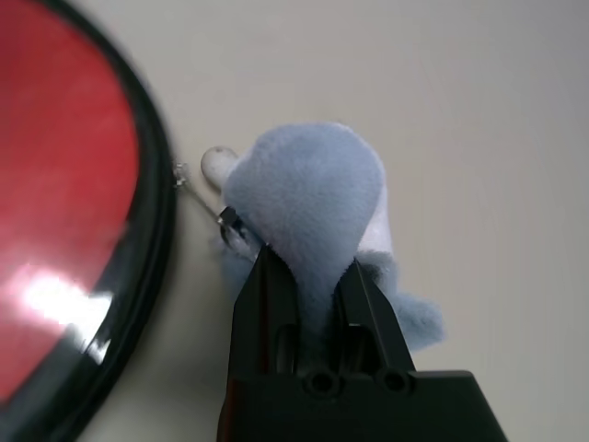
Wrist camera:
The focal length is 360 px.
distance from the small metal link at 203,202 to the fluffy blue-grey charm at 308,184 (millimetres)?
98
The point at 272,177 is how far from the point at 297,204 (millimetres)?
15
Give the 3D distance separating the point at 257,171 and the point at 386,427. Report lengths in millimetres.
85
